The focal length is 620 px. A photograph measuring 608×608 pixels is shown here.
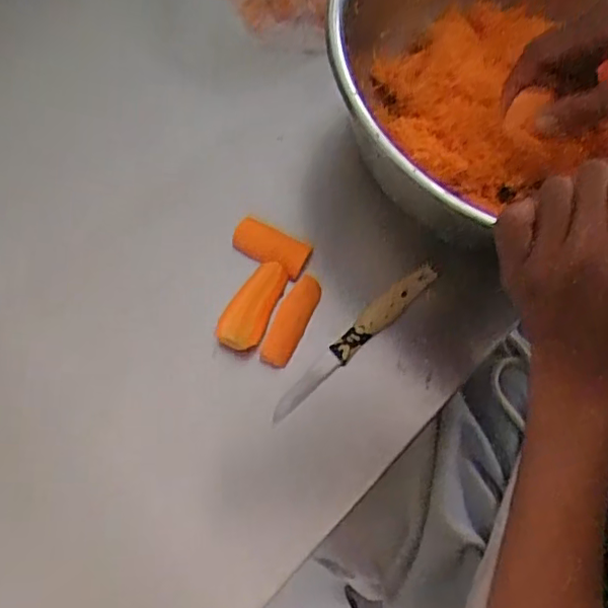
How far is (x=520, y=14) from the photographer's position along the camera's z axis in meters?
0.510

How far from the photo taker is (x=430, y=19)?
0.491 m

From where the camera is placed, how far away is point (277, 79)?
519 millimetres

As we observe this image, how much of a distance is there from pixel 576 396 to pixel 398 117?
0.255 metres

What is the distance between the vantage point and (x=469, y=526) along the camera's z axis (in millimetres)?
463

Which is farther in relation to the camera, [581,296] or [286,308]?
[286,308]

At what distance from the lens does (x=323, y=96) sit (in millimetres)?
535

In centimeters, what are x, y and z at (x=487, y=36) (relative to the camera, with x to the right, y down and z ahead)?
(14.9, -21.7, 50.2)

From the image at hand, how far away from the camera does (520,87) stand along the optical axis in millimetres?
414

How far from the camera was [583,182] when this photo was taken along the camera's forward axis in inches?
12.85

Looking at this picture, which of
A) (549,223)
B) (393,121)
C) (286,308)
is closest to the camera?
(549,223)

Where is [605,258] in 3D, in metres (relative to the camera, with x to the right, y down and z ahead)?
(0.156, -0.023, 0.320)

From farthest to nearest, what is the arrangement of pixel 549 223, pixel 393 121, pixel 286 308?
pixel 393 121 → pixel 286 308 → pixel 549 223

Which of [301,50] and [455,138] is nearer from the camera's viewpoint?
[455,138]

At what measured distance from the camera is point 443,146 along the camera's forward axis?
0.471 m

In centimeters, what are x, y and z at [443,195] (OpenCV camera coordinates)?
(7.8, -6.1, 34.6)

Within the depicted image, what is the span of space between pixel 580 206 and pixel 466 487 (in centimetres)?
24.2

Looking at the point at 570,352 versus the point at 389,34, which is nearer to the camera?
the point at 570,352

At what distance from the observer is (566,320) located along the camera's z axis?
333mm

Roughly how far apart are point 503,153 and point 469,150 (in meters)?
0.026

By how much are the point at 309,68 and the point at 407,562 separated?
1.348 ft

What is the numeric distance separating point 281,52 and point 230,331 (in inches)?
9.94
